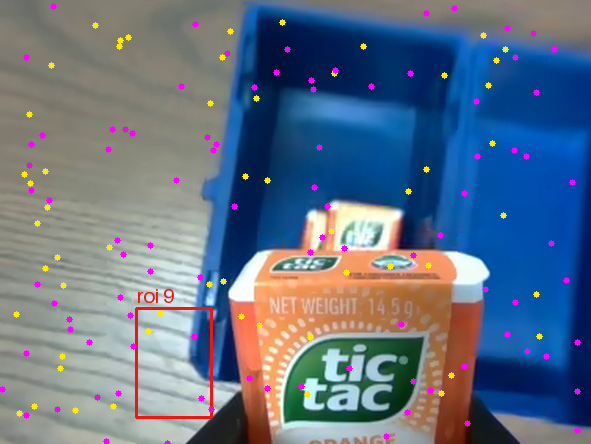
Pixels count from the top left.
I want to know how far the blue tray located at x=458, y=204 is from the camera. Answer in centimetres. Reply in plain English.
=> From the viewpoint of this photo, the blue tray located at x=458, y=204 is 21.9 cm away.
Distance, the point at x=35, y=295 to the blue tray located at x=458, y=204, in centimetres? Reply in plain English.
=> distance from the point at x=35, y=295 to the blue tray located at x=458, y=204 is roughly 23.8 cm
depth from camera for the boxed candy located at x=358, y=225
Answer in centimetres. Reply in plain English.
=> Seen from the camera, the boxed candy located at x=358, y=225 lies at a depth of 25.6 cm.
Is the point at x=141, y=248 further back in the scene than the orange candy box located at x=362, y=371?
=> Yes
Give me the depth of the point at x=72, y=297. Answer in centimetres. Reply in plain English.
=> The camera sees the point at x=72, y=297 at a depth of 29.9 cm.
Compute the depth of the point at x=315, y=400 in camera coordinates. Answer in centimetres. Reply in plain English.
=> The estimated depth of the point at x=315, y=400 from the camera is 8.1 cm.
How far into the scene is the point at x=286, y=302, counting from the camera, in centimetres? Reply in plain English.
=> The range from the camera to the point at x=286, y=302 is 7.8 cm.
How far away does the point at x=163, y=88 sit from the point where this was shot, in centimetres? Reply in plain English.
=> The range from the camera to the point at x=163, y=88 is 31.5 cm.
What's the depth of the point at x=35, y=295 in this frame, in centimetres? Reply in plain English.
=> The depth of the point at x=35, y=295 is 30.0 cm.
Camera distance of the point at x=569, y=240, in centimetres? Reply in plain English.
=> The camera sees the point at x=569, y=240 at a depth of 29.3 cm.
